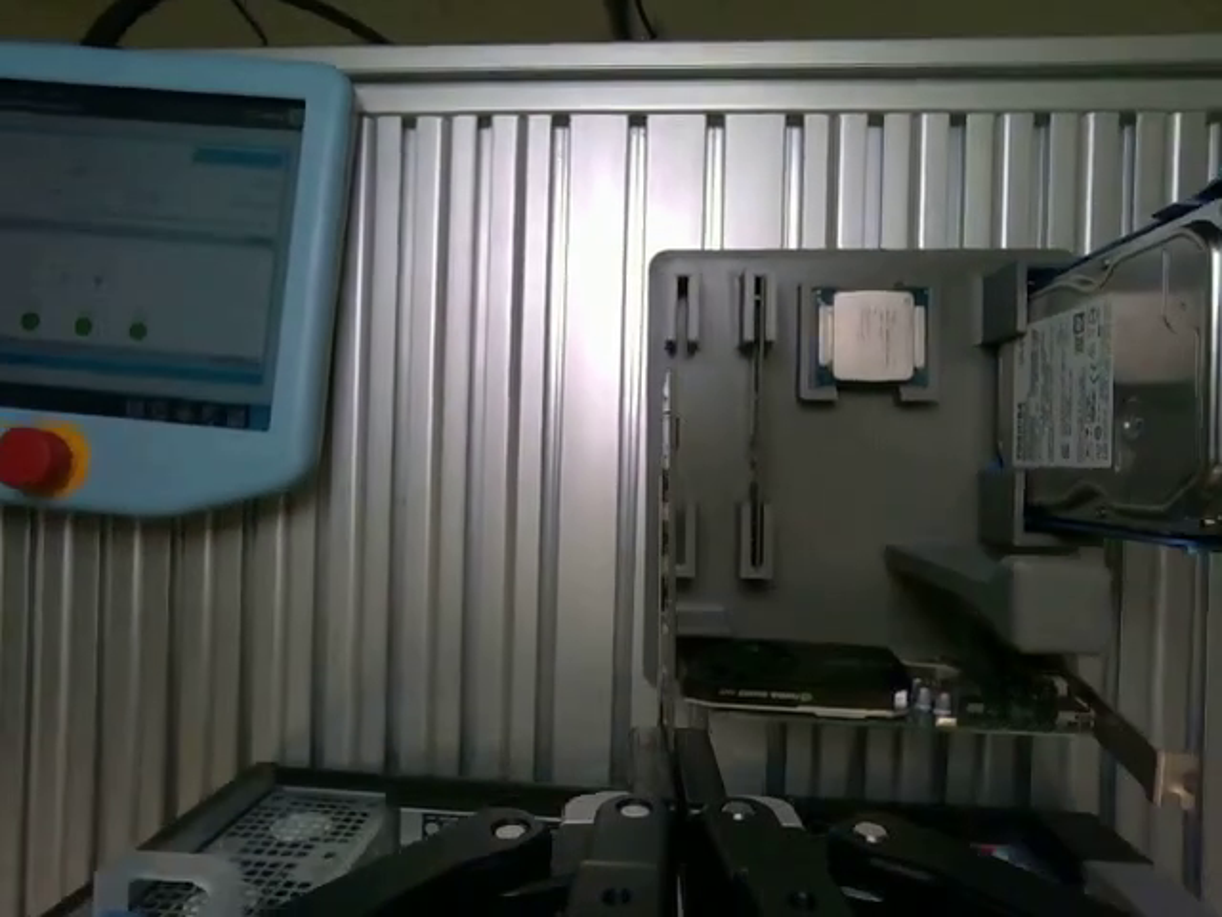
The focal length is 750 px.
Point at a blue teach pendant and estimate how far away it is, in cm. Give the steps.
Location: (153, 285)
Endpoints: (176, 54), (176, 512)
Apparent size = 512 - 54 = 458 px
Real size ~ 22.6 cm
Distance from the camera = focal length * real size / apparent size = 750 * 22.6 / 458 = 37.0 cm
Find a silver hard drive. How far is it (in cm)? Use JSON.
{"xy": [1119, 383], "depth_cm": 26.0}
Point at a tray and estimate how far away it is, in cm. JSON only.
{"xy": [839, 554], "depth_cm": 36.7}
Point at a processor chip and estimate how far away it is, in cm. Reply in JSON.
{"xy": [875, 339], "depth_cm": 35.3}
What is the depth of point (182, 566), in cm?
39.8
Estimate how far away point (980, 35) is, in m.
0.402
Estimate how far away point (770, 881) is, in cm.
8.6
